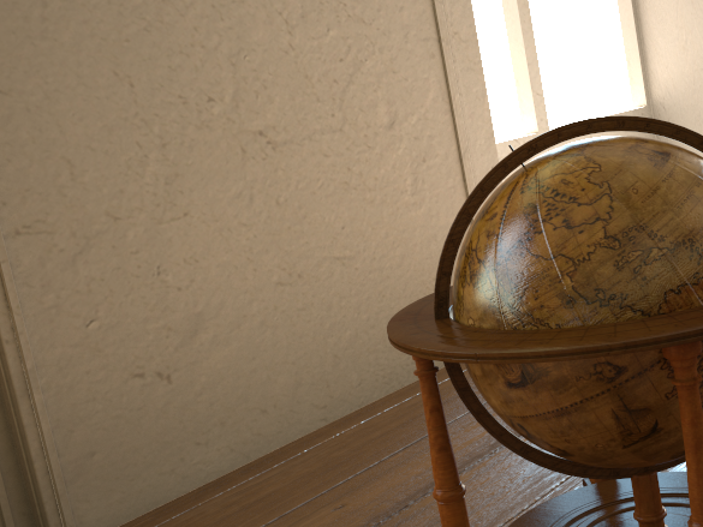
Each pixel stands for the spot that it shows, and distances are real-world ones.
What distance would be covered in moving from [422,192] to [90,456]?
8.33 ft

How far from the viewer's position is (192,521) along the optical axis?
4612 millimetres

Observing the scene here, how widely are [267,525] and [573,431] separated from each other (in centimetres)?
208

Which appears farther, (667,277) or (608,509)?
(608,509)

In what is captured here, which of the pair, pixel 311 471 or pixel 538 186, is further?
pixel 311 471

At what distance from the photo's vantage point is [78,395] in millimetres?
4638

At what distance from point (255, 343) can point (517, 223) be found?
2868 millimetres

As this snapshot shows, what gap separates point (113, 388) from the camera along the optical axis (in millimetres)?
4757

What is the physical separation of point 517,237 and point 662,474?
1.24 m

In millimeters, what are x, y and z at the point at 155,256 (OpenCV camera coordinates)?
(-884, -32, 4941)

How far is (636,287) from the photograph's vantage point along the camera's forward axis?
8.04 ft

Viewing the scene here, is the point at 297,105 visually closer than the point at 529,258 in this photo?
No

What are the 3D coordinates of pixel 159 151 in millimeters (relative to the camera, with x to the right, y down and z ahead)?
(-873, -510, 4976)

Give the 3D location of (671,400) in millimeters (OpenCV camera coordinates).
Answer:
(767, 330, 2503)

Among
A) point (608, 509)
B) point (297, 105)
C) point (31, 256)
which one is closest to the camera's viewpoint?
point (608, 509)

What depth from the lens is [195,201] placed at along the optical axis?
511 centimetres

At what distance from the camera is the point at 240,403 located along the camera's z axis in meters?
5.25

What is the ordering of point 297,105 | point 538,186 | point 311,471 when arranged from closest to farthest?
1. point 538,186
2. point 311,471
3. point 297,105

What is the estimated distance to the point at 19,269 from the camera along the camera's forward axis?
448 centimetres

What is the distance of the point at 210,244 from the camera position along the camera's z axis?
5.16 meters

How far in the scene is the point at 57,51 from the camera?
183 inches

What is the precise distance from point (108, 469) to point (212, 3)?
2244 mm

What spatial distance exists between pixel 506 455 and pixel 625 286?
2.29 m
